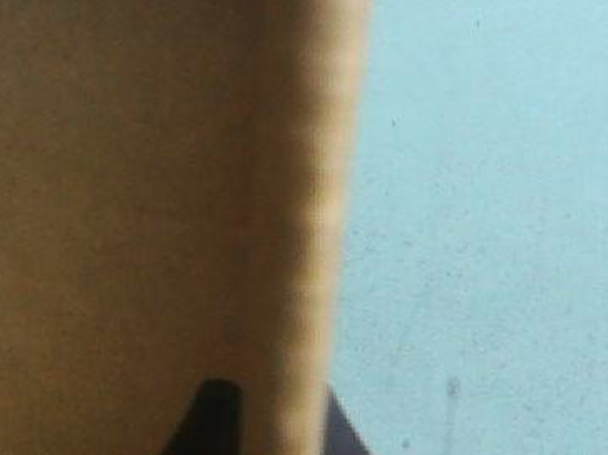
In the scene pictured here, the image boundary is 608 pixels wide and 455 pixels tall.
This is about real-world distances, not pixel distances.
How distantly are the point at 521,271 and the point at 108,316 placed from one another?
31.8 cm

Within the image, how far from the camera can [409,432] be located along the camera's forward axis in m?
0.406

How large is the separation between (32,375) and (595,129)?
15.48 inches

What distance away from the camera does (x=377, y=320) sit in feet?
1.379

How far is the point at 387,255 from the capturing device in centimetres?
43.3

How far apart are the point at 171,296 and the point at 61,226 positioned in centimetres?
2.6

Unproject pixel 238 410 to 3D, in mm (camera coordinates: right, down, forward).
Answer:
(-9, 24, 108)

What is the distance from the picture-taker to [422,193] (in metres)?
0.448

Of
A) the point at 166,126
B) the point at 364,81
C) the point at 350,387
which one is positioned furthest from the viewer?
the point at 364,81

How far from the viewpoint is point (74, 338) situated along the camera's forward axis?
17.0 centimetres

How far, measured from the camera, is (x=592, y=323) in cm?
44.5

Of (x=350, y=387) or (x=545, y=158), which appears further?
(x=545, y=158)

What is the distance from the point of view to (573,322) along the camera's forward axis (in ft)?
1.454

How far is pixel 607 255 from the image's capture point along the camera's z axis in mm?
460

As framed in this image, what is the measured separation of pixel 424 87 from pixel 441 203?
0.225 ft

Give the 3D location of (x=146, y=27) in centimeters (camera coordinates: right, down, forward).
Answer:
(-2.9, -3.7, 15.2)

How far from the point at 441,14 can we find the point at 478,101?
0.056m

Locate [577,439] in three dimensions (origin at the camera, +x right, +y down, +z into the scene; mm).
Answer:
(135, 105, 423)

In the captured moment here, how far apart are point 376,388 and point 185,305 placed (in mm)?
256

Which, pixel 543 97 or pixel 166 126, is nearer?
pixel 166 126

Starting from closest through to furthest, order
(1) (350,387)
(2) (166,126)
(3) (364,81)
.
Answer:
(2) (166,126) → (1) (350,387) → (3) (364,81)

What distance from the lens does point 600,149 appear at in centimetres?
48.1

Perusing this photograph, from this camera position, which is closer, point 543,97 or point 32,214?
point 32,214
